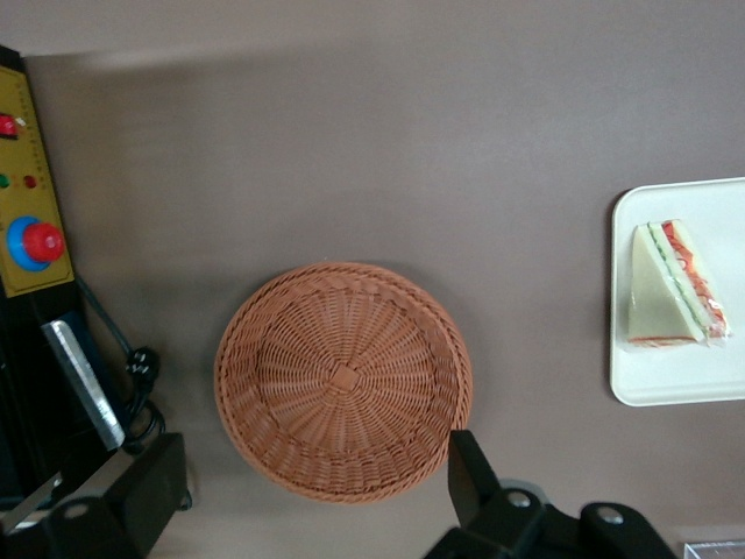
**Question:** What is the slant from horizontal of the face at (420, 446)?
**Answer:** 56°

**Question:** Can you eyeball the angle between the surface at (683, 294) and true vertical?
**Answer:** 43°

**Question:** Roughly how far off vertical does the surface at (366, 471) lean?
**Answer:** 37°

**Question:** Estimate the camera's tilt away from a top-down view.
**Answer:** 11°

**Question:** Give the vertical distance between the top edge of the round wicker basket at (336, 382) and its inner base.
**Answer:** 1.7 inches

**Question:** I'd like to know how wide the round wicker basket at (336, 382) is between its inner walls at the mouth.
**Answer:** 10.9 inches

